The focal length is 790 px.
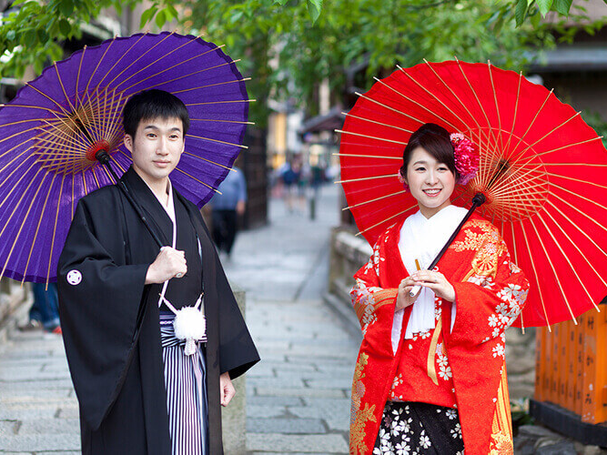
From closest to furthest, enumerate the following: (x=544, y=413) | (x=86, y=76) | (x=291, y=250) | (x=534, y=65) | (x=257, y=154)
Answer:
(x=86, y=76) < (x=544, y=413) < (x=534, y=65) < (x=291, y=250) < (x=257, y=154)

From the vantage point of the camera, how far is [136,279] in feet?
8.14

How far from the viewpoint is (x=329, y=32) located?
10.9 meters

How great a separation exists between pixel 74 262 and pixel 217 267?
1.76 ft

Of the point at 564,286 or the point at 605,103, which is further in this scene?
the point at 605,103

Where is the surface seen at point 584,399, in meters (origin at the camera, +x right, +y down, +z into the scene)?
(1.46, 0.90, 4.12)

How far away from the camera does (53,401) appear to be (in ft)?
17.0

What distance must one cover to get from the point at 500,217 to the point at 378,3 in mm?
5053

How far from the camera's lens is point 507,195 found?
9.71 feet

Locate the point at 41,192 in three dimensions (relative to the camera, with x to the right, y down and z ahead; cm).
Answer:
(-95, -13, 288)

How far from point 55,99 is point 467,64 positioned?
4.73 feet

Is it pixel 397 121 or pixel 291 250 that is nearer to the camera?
pixel 397 121

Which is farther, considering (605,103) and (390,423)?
(605,103)

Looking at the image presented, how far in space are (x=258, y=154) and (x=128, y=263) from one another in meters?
17.5

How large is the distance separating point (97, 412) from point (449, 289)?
1.22 metres

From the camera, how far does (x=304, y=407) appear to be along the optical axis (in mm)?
5281

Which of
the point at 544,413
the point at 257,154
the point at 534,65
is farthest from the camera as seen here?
the point at 257,154

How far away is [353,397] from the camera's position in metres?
2.98

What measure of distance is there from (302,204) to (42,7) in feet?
86.0

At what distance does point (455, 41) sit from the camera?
8108mm

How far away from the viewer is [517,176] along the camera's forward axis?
2.94m

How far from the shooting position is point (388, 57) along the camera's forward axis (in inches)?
315

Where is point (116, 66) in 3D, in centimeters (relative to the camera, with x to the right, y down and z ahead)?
(-64, -55, 273)
